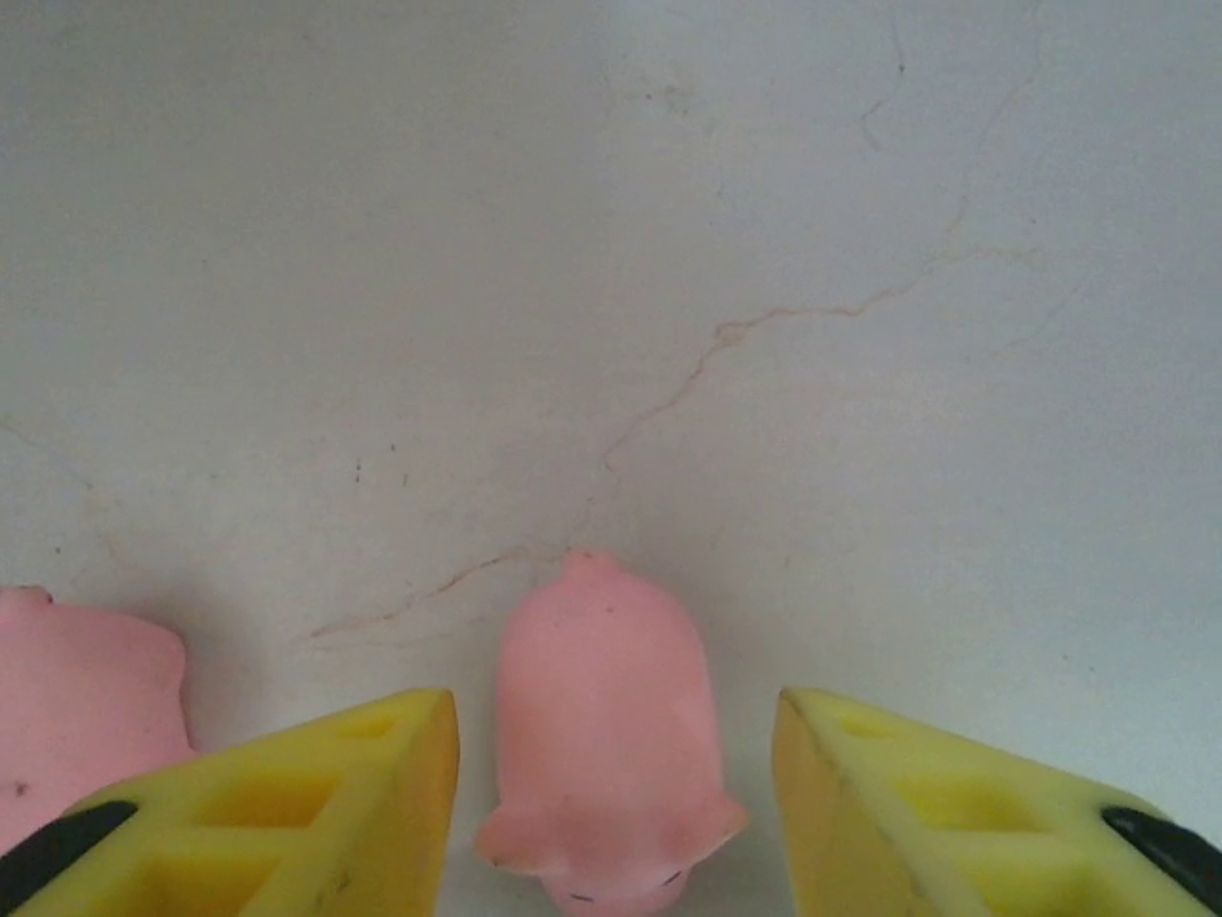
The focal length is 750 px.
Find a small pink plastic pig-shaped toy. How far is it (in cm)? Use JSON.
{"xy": [617, 803], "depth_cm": 8.8}
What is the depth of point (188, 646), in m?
0.119
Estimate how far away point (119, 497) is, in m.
0.122
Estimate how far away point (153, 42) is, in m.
0.131
